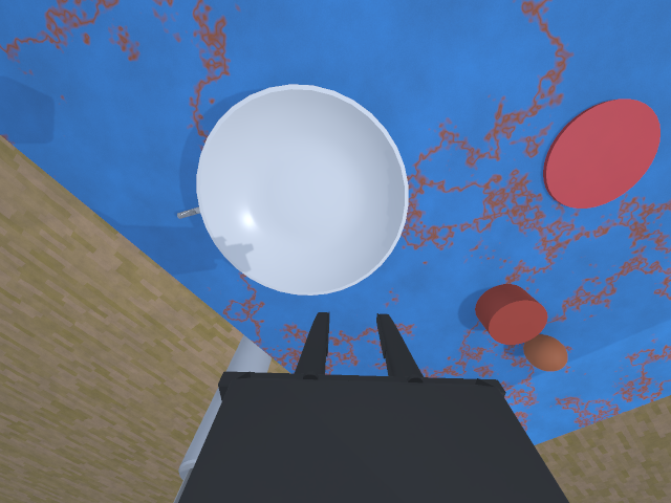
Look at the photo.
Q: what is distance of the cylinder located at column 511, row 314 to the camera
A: That's 0.266 m.
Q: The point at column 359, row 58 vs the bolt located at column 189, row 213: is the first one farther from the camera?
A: No
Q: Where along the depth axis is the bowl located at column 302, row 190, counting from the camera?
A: Depth: 0.245 m.
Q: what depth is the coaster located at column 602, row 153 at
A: 0.226 m or so.
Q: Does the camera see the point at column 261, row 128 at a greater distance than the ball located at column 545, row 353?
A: No
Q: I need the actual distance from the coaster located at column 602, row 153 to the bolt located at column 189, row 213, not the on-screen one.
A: Looks like 0.376 m.
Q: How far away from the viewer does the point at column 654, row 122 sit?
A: Roughly 0.215 m.
